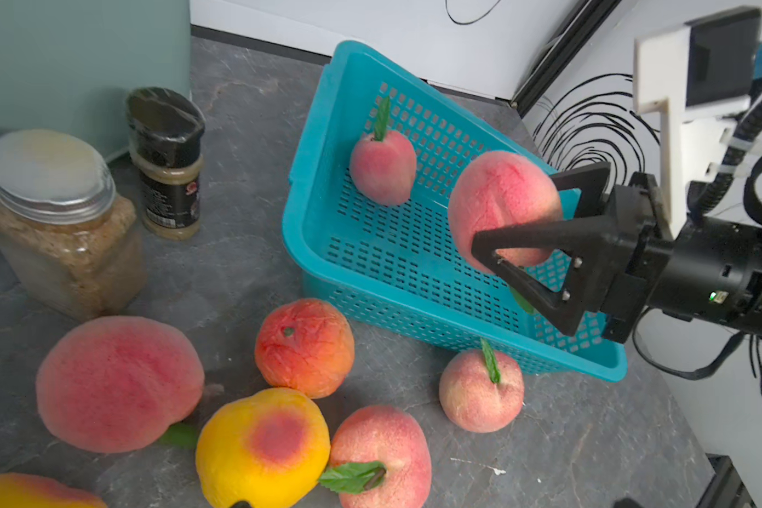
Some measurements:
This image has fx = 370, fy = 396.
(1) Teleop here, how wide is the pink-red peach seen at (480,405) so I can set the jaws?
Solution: 7.7 cm
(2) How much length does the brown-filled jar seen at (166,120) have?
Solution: 10.8 cm
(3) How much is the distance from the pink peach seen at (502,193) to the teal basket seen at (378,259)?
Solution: 21.0 cm
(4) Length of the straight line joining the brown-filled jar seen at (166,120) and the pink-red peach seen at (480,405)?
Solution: 29.2 cm
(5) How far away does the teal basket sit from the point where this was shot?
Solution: 40.0 cm
